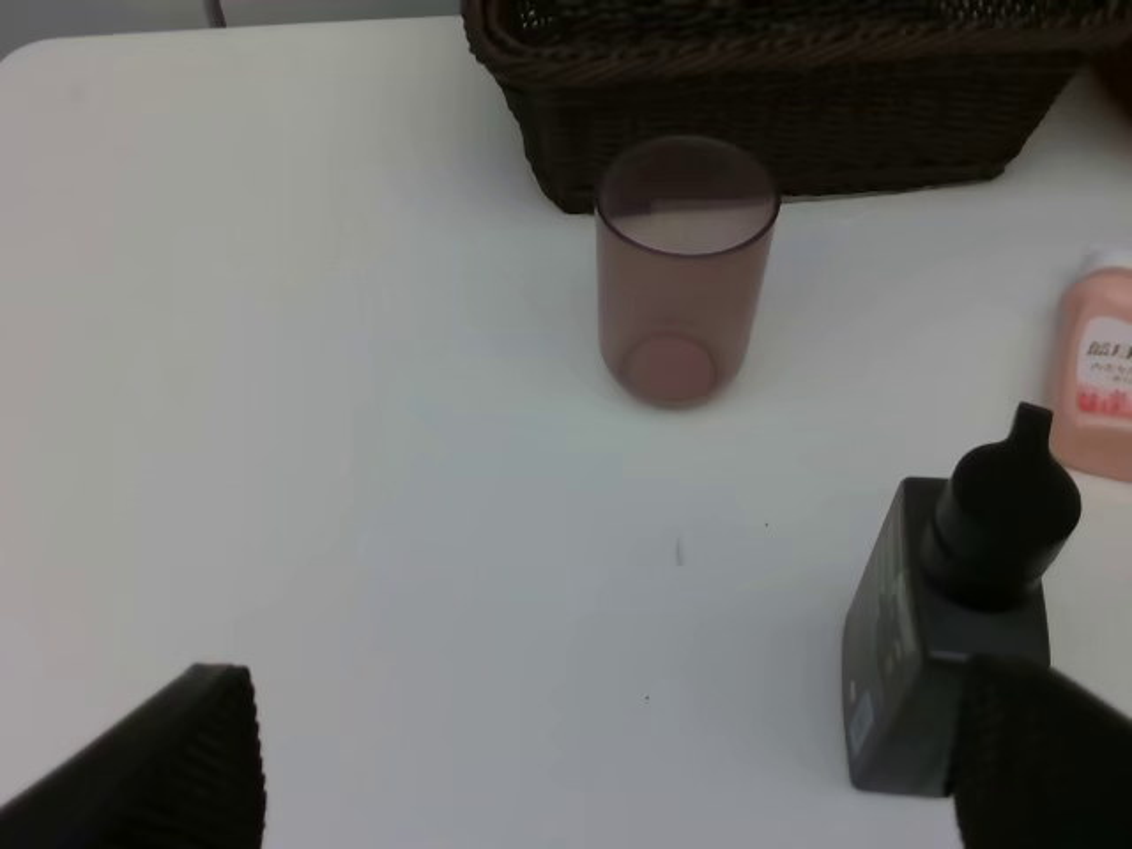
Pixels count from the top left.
Measuring each object's horizontal distance from the right edge of the image, which is closer, the mauve cup or the pink bottle located at (1090, 441)? The pink bottle
Suppose the robot spins its wrist half a turn around the camera's viewing axis. Would the pink bottle located at (1090, 441) then appear left or right of the mauve cup? Left
